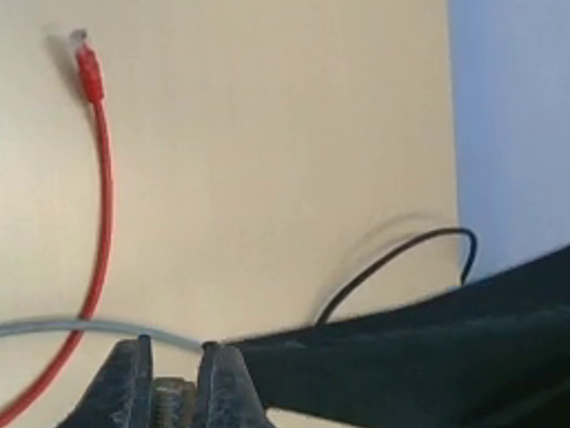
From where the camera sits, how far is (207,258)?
0.609 meters

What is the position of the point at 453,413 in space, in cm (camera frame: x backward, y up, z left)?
(-20.2, -4.6, -3.9)

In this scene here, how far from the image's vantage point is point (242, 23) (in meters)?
0.646

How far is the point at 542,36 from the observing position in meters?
0.855

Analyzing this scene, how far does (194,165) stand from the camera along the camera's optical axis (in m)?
0.602

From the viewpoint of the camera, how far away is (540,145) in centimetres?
86.3

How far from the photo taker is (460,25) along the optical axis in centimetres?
90.1

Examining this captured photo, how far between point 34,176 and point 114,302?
0.319 feet

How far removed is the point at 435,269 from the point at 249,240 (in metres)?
0.282

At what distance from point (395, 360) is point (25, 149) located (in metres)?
0.361

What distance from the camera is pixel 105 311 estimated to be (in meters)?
0.533

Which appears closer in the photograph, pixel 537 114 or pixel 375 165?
pixel 375 165

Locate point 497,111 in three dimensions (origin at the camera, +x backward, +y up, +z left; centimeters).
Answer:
(-88.5, 10.0, -20.9)

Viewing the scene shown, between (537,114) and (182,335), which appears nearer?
(182,335)

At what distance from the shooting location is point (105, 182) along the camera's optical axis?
0.534m

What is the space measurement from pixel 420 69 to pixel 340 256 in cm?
22.2

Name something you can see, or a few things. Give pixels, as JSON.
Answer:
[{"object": "thin red cable", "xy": [103, 196]}]
